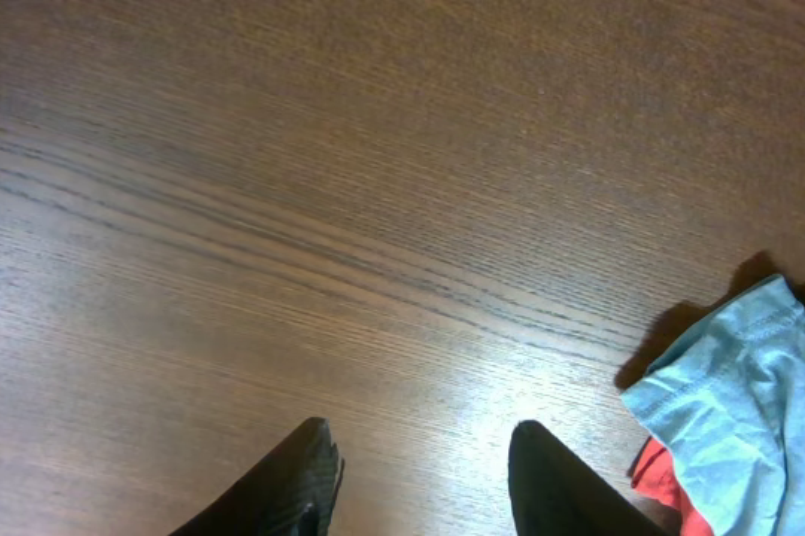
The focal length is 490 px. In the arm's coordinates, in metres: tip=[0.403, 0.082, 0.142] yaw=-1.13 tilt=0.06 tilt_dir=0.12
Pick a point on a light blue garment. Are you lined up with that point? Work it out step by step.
Light blue garment: pixel (738, 399)
Spot straight below the gripper: (416, 224)
Offset right in the image ≈ 0.159 m
Offset up in the image ≈ -0.082 m
Image right, in the arm's axes = (cos(yaw), sin(yaw)) = (cos(-1.13), sin(-1.13)) = (0.427, -0.904)
Image up, in the arm's axes = (-sin(yaw), cos(yaw)) = (0.904, 0.427)
Move = offset right × image right + offset up × image up = 0.159 × (0.427, -0.904) + (-0.082) × (0.904, 0.427) = (-0.006, -0.179) m
Goal = tip + move = (0.403, 0.082) + (-0.006, -0.179) = (0.397, -0.097) m
Length of the move = √((-0.006)² + (-0.179)²) = 0.179 m
Lined up (within 0.02 m)? 0.179 ≥ 0.02, so no
